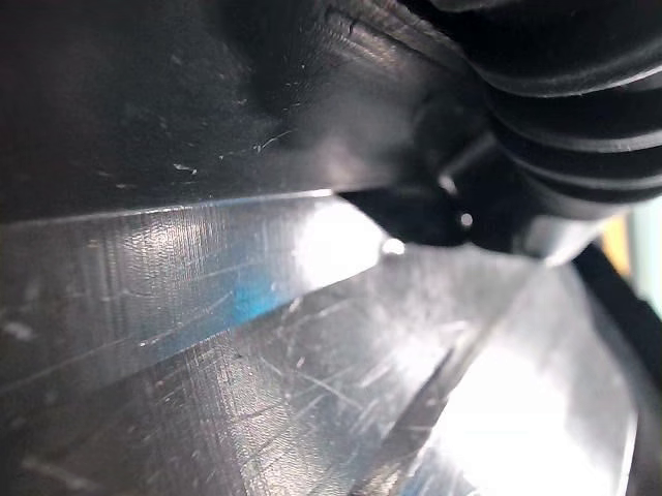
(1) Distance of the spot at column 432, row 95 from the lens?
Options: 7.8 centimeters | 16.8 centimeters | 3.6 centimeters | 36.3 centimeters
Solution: 7.8 centimeters
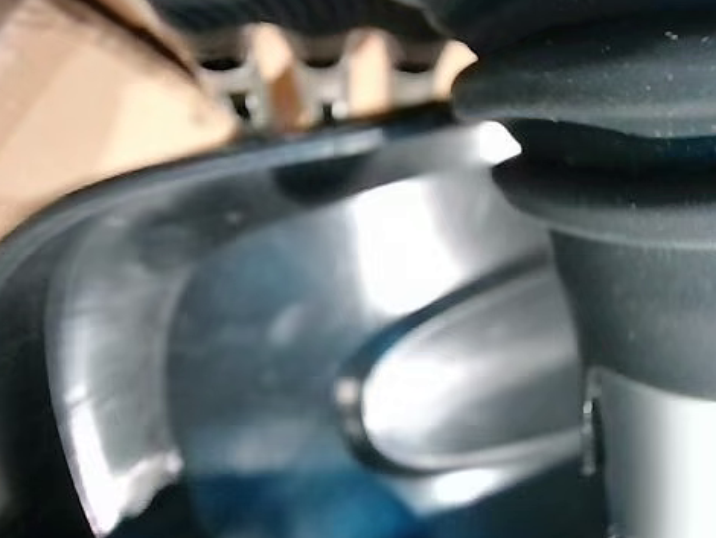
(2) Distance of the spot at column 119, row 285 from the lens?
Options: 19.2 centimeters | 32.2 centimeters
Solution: 19.2 centimeters
